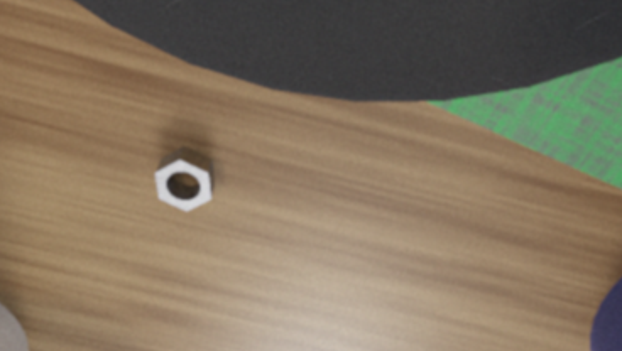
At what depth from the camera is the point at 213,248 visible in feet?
1.033

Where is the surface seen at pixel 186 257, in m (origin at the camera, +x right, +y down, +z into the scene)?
(-0.041, 0.027, 0.318)

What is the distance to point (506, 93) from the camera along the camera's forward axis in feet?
0.906

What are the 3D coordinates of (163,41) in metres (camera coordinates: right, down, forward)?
(-0.038, -0.034, 0.247)

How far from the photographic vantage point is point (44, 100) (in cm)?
28.9

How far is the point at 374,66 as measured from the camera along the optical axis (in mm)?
250

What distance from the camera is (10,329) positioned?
1.091ft

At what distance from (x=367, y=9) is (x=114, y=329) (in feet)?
0.516

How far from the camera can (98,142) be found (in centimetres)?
29.5

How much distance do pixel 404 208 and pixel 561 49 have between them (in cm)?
7.9

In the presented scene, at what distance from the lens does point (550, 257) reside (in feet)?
1.008

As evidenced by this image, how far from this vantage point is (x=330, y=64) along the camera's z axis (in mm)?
250
